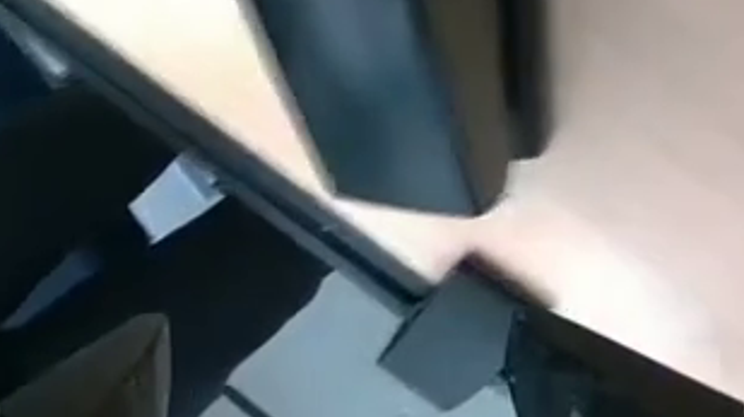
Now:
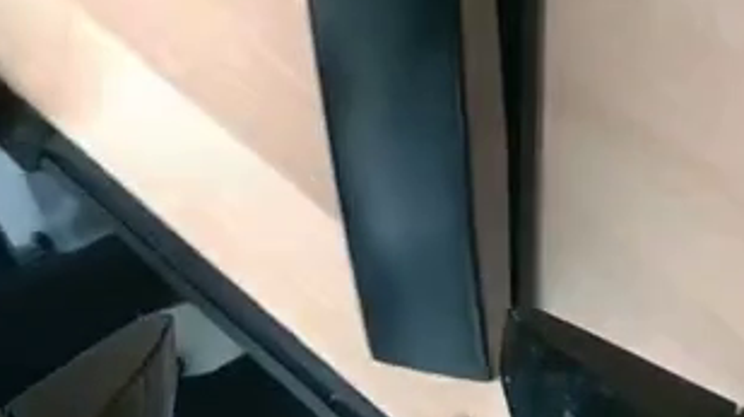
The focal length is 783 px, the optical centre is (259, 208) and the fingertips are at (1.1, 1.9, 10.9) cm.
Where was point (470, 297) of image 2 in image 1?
[445, 129]
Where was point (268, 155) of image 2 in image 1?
out of view
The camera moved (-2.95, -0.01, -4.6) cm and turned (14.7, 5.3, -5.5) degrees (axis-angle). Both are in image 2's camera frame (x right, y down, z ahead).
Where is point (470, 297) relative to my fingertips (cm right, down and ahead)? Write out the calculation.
Match in image 1: (445, 129)
Lens distortion: small
With the camera's turn undone = (445, 129) rotated by (-14.7, -5.3, 5.5) degrees = (368, 345)
Parallax in x = 368 - 470 = -102 px
Pixels from centre = 368 - 259 = 109 px
Depth = (focal length * move right - pixels from centre * move ahead) / parallax = (783 * (-2.95) - 109 * (-4.6)) / (-102) = (-2309.85 - (-501.4)) / (-102) = -1808.45 / (-102) = 17.7 cm
Right of the camera = (x - centre x) * depth / focal length = (470 - 259) * 17.7 / 783 = 4.8 cm
Down from the camera = (y - centre y) * depth / focal length = (297 - 208) * 17.7 / 783 = 2.0 cm
Offset = (right, down, depth) - fingertips = (4.8, 2.0, 17.7) - (1.1, 1.9, 10.9) = (3.7, 0.1, 6.8) cm
Would closing now pinch that exact spot? no
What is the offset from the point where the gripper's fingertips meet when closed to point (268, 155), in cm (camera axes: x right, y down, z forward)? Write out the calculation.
Match in image 1: out of view, so can't triangulate
Estimated depth ≈ 23.4 cm
Right of the camera = (x - centre x) * depth / focal length = (268 - 259) * 23.4 / 783 = 0.3 cm
Down from the camera = (y - centre y) * depth / focal length = (155 - 208) * 23.4 / 783 = -1.6 cm
Offset = (right, down, depth) - fingertips = (0.3, -1.6, 23.4) - (1.1, 1.9, 10.9) = (-0.8, -3.5, 12.5) cm
Would closing now pinch that exact spot? no
